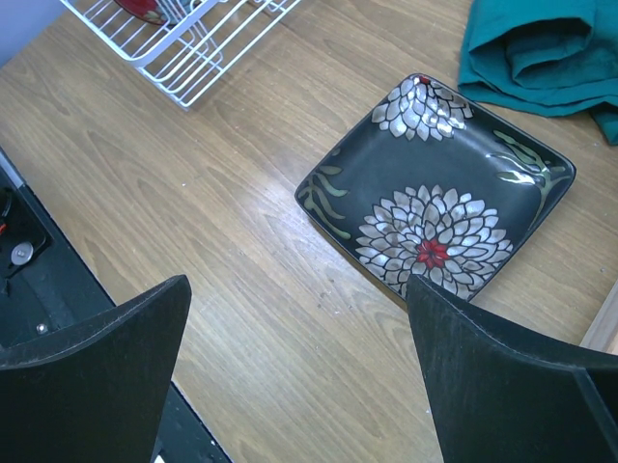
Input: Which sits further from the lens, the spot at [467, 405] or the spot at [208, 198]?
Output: The spot at [208, 198]
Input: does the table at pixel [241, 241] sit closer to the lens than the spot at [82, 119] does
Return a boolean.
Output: True
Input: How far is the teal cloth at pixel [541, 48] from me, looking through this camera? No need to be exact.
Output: Roughly 37 cm
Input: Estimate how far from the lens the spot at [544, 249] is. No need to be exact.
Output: Roughly 34 cm
